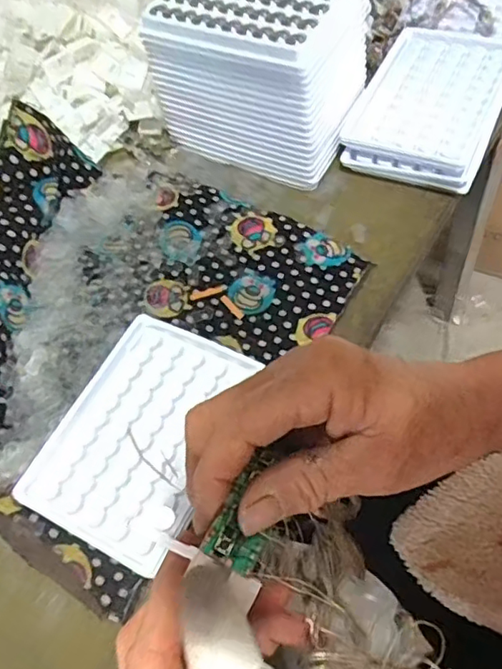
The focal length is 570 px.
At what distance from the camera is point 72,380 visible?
0.369 m

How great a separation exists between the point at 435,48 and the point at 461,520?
1.197 feet

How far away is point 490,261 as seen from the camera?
3.664ft

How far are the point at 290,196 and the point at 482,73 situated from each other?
169 mm

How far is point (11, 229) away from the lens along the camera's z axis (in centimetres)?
39.7

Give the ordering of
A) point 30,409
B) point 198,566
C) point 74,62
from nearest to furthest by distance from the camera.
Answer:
point 198,566
point 30,409
point 74,62

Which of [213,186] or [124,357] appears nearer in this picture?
[124,357]

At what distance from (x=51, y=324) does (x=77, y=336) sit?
0.020m

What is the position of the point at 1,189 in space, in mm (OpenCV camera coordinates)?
(-166, -97, 394)

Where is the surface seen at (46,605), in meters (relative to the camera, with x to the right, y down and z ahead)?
(-0.109, 0.145, 0.307)

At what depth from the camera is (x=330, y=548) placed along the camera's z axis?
0.230 meters

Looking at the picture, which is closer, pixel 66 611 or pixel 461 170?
pixel 66 611

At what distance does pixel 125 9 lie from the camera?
476mm

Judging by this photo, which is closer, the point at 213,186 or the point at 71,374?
the point at 71,374

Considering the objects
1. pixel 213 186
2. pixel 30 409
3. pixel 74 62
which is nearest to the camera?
pixel 30 409

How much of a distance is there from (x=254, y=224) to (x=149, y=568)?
0.238 m

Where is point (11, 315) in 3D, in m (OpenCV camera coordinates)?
(-0.157, -0.012, 0.384)

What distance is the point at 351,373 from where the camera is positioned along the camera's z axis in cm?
21.1

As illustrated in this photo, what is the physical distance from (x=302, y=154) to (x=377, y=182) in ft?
0.199

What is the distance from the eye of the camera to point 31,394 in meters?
0.366

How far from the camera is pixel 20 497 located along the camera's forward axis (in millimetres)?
319

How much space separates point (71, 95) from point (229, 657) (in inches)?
17.67

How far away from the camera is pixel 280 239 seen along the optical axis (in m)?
0.401
